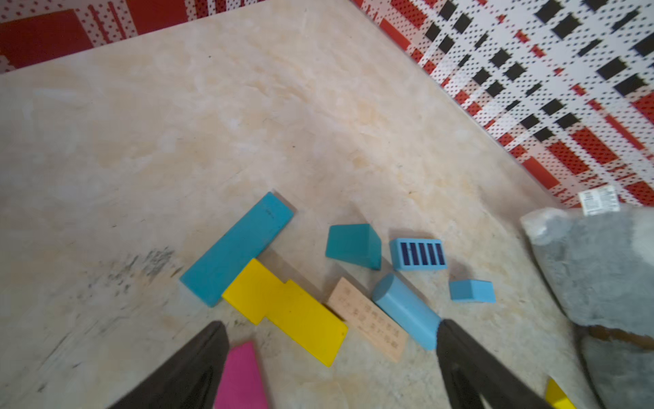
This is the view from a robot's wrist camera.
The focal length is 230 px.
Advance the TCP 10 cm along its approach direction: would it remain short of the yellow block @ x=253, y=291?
No.
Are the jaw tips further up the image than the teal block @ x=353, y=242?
No.
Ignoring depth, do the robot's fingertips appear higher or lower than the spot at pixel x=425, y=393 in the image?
Higher.
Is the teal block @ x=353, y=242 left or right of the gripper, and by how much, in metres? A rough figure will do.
right: 0.02
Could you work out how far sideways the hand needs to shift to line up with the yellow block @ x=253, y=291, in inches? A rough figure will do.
left: 2
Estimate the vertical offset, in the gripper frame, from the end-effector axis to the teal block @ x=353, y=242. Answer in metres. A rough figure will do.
down: 0.03
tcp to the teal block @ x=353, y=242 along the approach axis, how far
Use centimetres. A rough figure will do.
11
